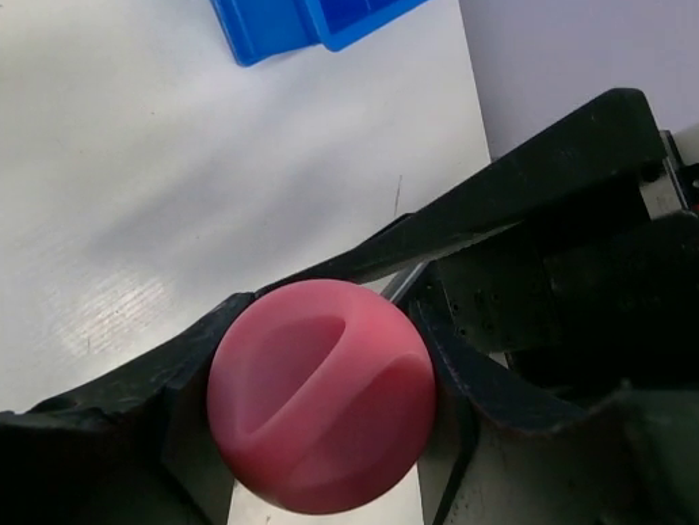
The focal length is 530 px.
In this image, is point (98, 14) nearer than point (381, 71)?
Yes

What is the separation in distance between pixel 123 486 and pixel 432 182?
0.550m

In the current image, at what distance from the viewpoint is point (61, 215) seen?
0.281 metres

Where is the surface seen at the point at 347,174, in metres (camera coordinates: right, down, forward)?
(-0.002, -0.078, 0.470)

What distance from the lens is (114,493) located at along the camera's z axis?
0.218 ft

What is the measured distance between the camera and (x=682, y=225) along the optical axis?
13.3cm

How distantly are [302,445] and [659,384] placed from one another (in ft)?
0.359

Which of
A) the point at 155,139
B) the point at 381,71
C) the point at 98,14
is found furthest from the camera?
the point at 381,71

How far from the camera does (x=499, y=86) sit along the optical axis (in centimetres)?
68.8

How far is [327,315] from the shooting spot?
9.4cm

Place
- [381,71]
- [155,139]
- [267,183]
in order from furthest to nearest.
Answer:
1. [381,71]
2. [267,183]
3. [155,139]

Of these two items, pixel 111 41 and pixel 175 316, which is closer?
pixel 111 41

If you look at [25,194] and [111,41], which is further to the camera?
[111,41]

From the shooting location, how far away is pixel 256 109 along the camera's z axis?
1.256 ft

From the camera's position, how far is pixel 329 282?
4.01 inches

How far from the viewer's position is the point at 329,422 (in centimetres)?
8.5

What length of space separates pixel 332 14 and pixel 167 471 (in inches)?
14.78

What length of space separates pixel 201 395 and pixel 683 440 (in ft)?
0.281

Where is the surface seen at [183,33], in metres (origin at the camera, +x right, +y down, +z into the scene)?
(-0.105, -0.145, 0.332)

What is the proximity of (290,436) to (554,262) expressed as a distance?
111mm

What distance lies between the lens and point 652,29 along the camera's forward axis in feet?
1.854

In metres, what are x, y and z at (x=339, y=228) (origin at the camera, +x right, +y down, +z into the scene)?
(-0.009, -0.030, 0.466)

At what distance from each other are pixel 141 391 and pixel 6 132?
0.238 meters
